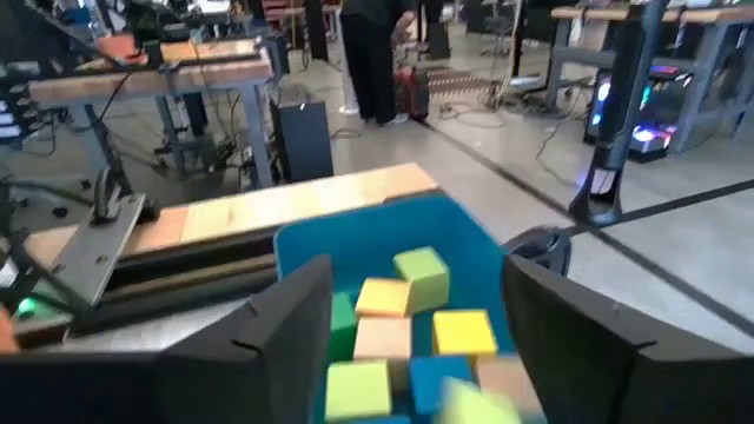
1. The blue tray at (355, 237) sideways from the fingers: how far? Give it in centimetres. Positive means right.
-2.5
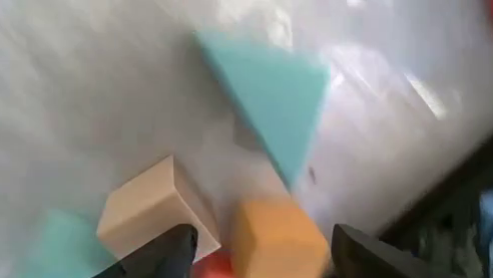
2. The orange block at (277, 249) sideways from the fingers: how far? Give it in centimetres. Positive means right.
0.5
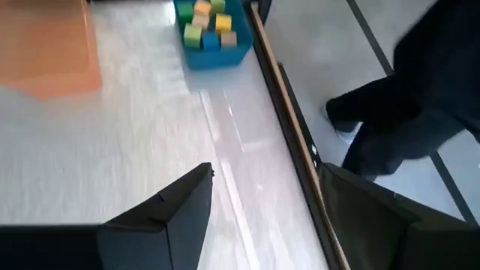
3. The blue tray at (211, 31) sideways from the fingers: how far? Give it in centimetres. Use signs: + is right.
-6.5
